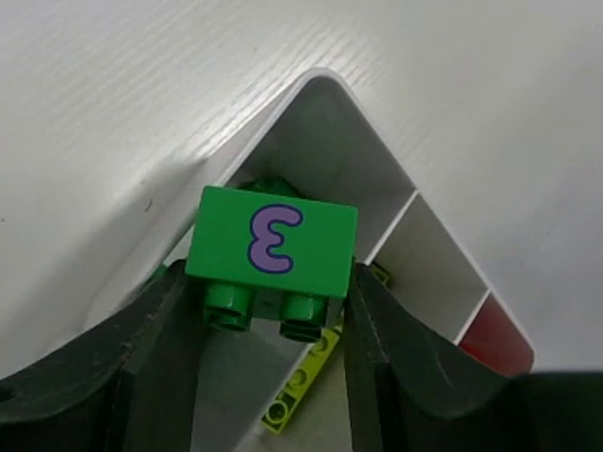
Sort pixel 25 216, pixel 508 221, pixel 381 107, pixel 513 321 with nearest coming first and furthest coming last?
pixel 513 321, pixel 25 216, pixel 381 107, pixel 508 221

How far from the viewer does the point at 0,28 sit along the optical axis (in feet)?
0.823

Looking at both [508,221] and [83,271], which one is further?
[508,221]

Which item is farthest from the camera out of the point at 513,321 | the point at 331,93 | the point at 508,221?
the point at 508,221

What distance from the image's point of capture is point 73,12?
259 mm

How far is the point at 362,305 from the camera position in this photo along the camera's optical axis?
0.113 metres

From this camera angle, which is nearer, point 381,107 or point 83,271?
point 83,271

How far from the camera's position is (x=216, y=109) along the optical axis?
0.277 metres

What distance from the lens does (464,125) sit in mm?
315

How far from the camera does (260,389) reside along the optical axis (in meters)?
0.171

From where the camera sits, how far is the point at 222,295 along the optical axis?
12.9 cm

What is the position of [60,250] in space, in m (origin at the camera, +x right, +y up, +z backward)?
(-0.097, -0.010, -0.257)

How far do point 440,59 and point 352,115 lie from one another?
0.168 metres

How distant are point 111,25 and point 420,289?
6.65 inches

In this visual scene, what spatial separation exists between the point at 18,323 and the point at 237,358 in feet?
0.401

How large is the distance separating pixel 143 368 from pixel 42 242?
0.186 m

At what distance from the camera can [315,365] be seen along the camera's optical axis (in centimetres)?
26.5

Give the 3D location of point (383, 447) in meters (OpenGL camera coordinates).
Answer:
(0.010, -0.027, -0.079)

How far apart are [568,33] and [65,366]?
328 millimetres

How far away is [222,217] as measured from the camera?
13.2cm

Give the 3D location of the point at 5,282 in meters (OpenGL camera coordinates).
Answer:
(-0.117, -0.022, -0.251)

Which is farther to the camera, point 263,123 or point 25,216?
point 25,216

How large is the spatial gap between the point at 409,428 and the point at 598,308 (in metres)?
0.314
